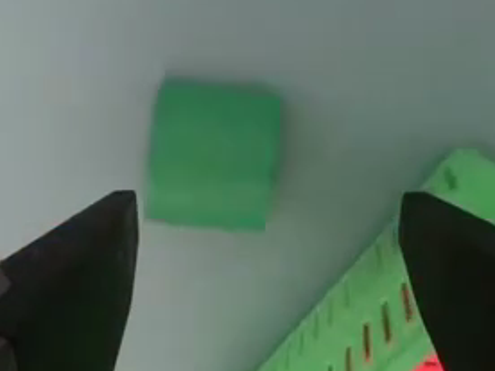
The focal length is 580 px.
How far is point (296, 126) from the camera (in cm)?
15.0
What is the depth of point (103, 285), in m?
0.078
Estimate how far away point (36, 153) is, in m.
0.157
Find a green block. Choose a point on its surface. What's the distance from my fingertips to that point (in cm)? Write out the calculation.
Where the fingertips would meet: at (281, 218), depth ≈ 11.0 cm
Green block: at (216, 122), depth ≈ 13.7 cm
Ahead = object depth − fingertip depth = 13.7 − 11.0 = 2.7 cm
Right of the fingertips ≈ -1.3 cm
Down from the fingertips ≈ -1.8 cm
Straight-line distance = √(ahead² + right² + down²) = √(2.7² + (-1.3)² + (-1.8)²) = 3.5 cm
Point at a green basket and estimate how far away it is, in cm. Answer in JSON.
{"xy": [356, 346], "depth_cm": 14.4}
